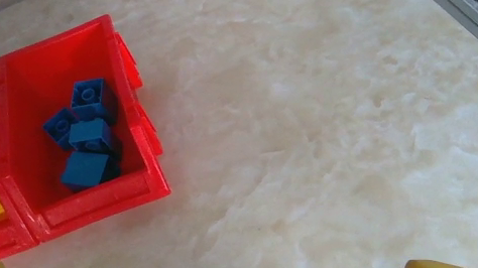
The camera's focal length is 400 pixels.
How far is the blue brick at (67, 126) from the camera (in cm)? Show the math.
Actual size ≈ 3.1 cm
Edges: (54, 140), (76, 117)
Apparent size = √((76 − 54)² + (140 − 117)²) = 32 px
Distance from the camera = focal length × actual size / apparent size = 400 × 3.1 / 32 = 38.8 cm
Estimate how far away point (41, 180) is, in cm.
35.8
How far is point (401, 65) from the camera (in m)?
0.375
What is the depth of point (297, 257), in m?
0.310
